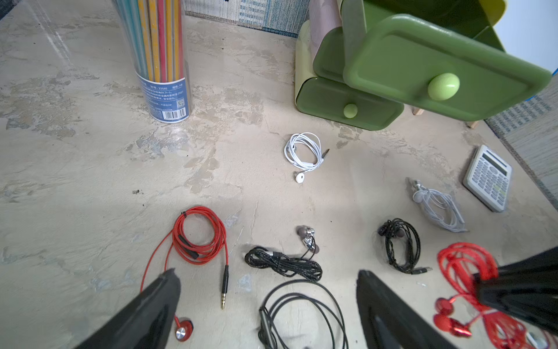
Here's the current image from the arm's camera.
(1) Say how far the tool tip is from the black earphones located at (x=283, y=264). [centimetres] No need to be exact.
Solution: 15
